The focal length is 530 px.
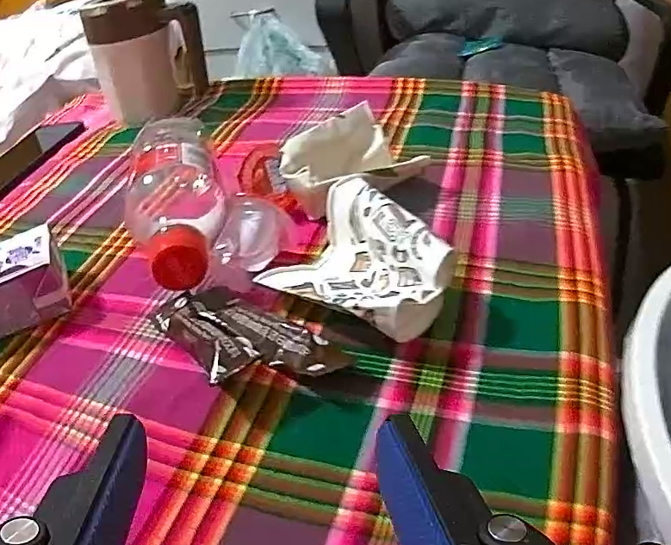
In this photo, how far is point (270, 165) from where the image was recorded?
0.313m

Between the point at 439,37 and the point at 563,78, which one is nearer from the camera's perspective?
the point at 563,78

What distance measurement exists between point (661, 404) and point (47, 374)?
0.348m

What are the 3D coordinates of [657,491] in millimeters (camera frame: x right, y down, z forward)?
(124, 78, 160)

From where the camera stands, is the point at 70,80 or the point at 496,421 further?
the point at 70,80

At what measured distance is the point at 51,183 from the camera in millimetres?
415

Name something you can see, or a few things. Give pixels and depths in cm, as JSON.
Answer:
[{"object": "bottle", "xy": [174, 208], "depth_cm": 26.6}, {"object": "counter", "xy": [518, 406], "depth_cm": 20.4}, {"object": "brown wrapper", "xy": [251, 337], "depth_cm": 24.0}]

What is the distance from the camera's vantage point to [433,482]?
0.091m

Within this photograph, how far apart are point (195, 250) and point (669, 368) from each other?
0.275 m

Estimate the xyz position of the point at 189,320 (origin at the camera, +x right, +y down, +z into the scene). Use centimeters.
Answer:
(-6.7, 2.2, 23.7)

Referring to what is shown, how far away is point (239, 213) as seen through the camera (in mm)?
279

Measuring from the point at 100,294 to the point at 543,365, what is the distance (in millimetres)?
240

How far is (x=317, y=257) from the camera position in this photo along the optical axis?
0.969 feet

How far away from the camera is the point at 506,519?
0.257 ft

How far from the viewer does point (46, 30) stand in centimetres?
106.3

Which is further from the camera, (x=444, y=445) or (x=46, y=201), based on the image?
(x=46, y=201)

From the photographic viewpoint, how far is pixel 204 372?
0.234 meters

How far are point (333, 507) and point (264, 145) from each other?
30.8 cm
